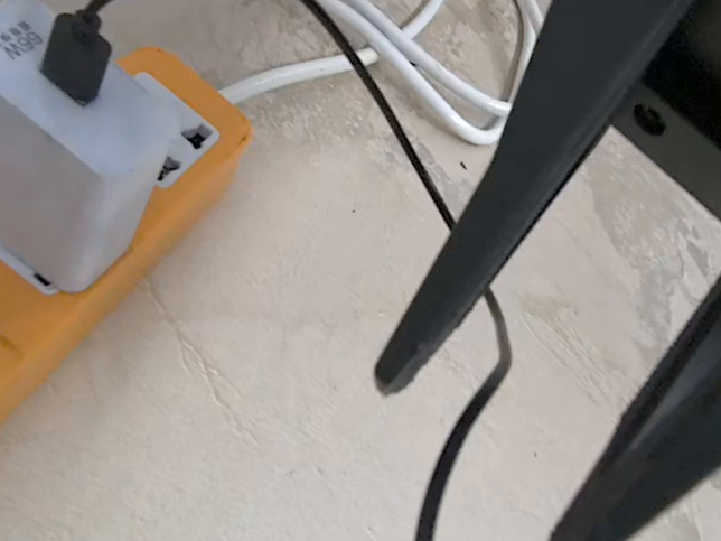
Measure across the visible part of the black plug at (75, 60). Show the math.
True size ≈ 1.8 cm
Opposite edges: (66, 93), (90, 13)
Size in the image = √((90 - 66)² + (93 - 13)²) = 84 px
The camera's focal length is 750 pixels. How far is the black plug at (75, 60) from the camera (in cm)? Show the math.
Depth = focal length × true size / size in the image = 750 × 1.8 / 84 = 16.1 cm
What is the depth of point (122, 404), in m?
0.223
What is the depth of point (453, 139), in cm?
36.9
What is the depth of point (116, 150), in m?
0.178
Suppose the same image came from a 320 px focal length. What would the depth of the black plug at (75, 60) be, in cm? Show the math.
Depth = focal length × true size / size in the image = 320 × 1.8 / 84 = 6.9 cm
